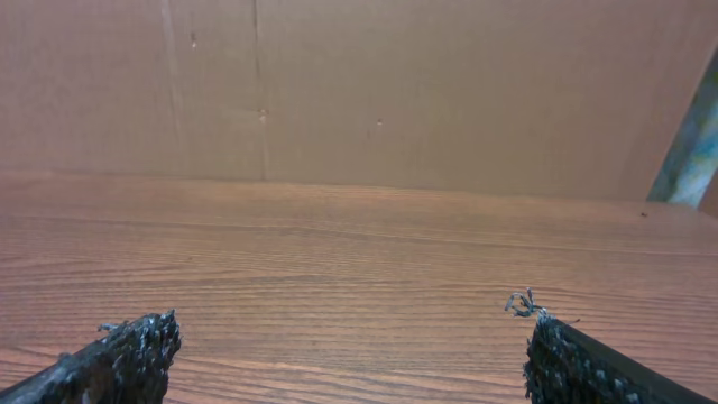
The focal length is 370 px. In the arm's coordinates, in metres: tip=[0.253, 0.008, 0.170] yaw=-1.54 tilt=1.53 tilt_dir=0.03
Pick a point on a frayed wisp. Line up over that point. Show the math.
Frayed wisp: at (519, 301)
Spot straight below the gripper: below the picture
Error right in the picture ~ 0.176 m
Error up in the picture ~ 0.225 m
Picture right, in the arm's axes = (cos(yaw), sin(yaw)) = (cos(-1.54), sin(-1.54)) = (0.031, -1.000)
Picture up, in the arm's axes = (-sin(yaw), cos(yaw)) = (1.000, 0.031)
Move = error right * picture right + error up * picture up = 0.176 * (0.031, -1.000) + 0.225 * (1.000, 0.031) = (0.230, -0.169) m
New position = tip + move = (0.253, 0.008) + (0.230, -0.169) = (0.483, -0.161) m
Length of the move = sqrt(0.230**2 + (-0.169)**2) = 0.285 m
Lined up to begin with (within 0.02 m)? 0.285 >= 0.02, so no
